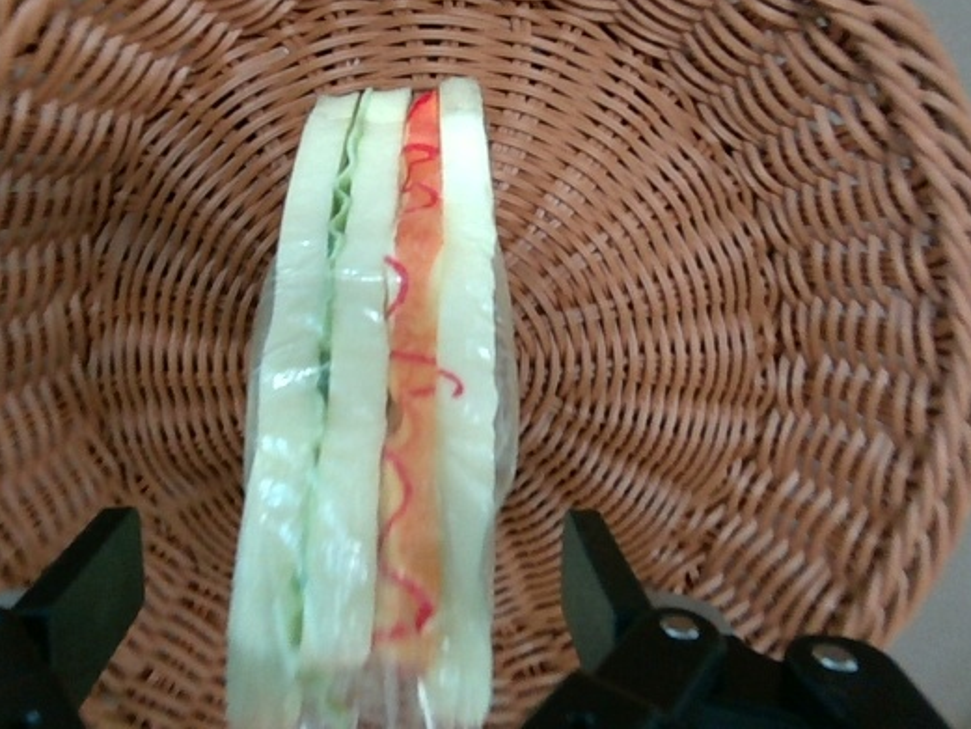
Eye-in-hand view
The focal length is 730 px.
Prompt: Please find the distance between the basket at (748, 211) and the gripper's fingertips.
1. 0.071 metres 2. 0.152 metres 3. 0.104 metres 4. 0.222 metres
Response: 2

